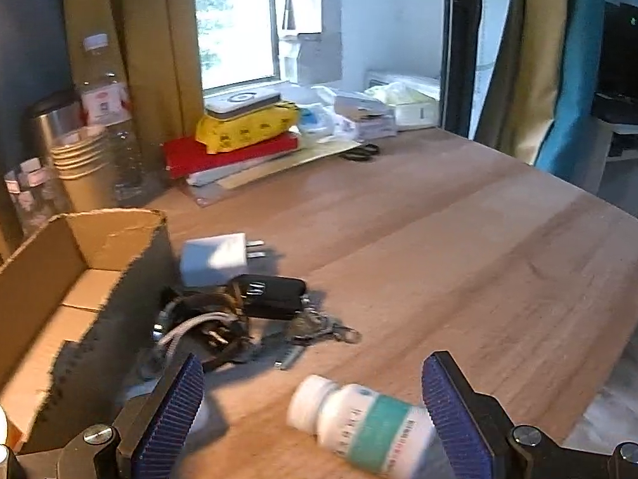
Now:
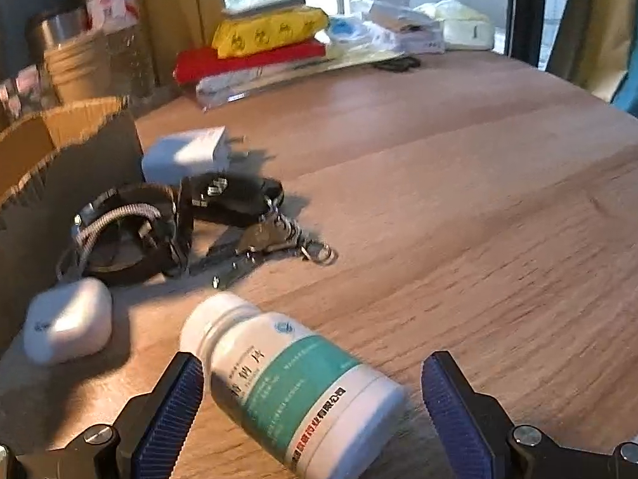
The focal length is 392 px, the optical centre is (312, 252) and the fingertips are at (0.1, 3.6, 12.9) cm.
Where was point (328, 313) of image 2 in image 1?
[364, 377]
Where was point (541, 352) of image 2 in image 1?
[507, 382]
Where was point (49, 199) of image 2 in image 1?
[123, 308]
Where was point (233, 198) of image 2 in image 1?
[273, 298]
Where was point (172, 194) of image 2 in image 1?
[233, 300]
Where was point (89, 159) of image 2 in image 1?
[144, 269]
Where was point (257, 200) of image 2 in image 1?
[293, 298]
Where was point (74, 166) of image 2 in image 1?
[136, 277]
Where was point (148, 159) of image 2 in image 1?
[185, 264]
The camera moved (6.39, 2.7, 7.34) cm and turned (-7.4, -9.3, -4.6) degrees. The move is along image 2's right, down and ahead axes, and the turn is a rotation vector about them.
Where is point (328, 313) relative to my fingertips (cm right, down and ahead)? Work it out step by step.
Match in image 1: (364, 377)
Lens distortion: small
Without the rotation = (364, 377) rotated by (7.4, 9.3, 4.6) degrees = (420, 333)
Shift in x = 420 - 328 = 92 px
Pixels from centre = 420 - 312 = 108 px
Depth = (focal length * move right - pixels from centre * move ahead) / shift = (392 * 6.39 - 108 * 7.34) / 92 = (2504.88 - 792.72) / 92 = 1712.16 / 92 = 18.6 cm
Right of the camera = (x - centre x) * depth / focal length = (328 - 312) * 18.6 / 392 = 0.8 cm
Down from the camera = (y - centre y) * depth / focal length = (313 - 252) * 18.6 / 392 = 2.9 cm
From the fingertips = (right, down, depth) - fingertips = (0.8, 2.9, 18.6) - (0.1, 3.6, 12.9) = (0.7, -0.7, 5.7) cm
If I closed now, would that point be between the fingertips? no
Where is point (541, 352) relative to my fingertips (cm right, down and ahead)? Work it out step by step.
Match in image 1: (507, 382)
Lens distortion: too large to triangulate
Depth ≈ 14.7 cm
Right of the camera ≈ 10.1 cm
Down from the camera ≈ 4.4 cm
From the fingertips = (right, down, depth) - fingertips = (10.1, 4.4, 14.7) - (0.1, 3.6, 12.9) = (10.0, 0.8, 1.8) cm
If I closed now, would that point be between the fingertips? no
